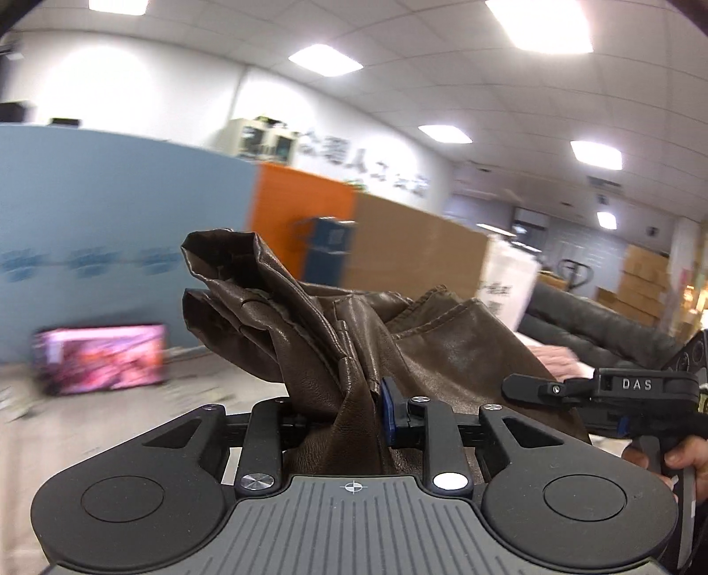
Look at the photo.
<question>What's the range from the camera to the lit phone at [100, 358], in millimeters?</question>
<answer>about 261 millimeters</answer>
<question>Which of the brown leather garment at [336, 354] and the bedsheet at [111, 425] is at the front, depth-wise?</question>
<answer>the brown leather garment</answer>
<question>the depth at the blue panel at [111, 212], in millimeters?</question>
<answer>about 254 millimeters</answer>
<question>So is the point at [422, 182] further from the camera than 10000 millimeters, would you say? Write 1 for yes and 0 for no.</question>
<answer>0</answer>
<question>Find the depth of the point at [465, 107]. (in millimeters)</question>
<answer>about 2987 millimeters</answer>
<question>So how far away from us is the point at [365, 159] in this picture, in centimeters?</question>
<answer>about 424.1 centimeters</answer>
